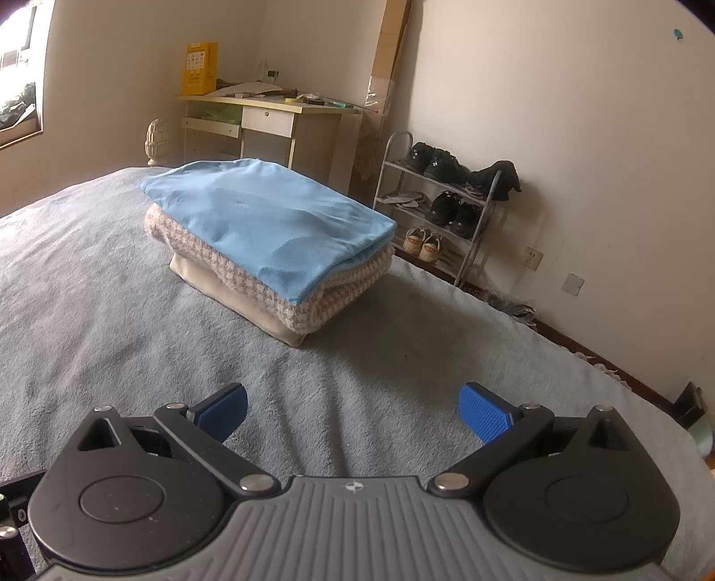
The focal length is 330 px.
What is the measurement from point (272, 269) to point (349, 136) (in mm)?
1234

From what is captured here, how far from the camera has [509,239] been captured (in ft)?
4.21

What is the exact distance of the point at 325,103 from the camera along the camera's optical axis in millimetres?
1143

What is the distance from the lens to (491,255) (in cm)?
136.0

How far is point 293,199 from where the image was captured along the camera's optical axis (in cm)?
41.3

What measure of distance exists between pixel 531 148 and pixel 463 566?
1.40 m

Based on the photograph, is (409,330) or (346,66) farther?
(346,66)

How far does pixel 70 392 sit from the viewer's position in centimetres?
26.2

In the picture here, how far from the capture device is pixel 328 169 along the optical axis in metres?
1.38

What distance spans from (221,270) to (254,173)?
0.645ft

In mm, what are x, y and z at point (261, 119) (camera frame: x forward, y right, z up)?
(1107, -351, 737)

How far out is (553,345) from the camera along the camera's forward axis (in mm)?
516

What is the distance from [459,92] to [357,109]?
433mm

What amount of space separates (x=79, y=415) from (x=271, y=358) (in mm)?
233

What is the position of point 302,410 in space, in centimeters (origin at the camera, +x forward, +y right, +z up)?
(32.1, -5.0, -10.0)

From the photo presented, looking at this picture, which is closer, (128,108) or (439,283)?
(439,283)

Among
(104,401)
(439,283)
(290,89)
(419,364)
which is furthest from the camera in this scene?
(290,89)

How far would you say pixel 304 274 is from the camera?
31.6cm

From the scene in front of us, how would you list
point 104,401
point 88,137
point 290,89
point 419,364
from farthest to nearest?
1. point 290,89
2. point 88,137
3. point 419,364
4. point 104,401

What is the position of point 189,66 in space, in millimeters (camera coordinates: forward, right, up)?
(1103, -757, 1133)

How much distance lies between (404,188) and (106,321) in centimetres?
133.6

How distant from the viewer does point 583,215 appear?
106.4cm
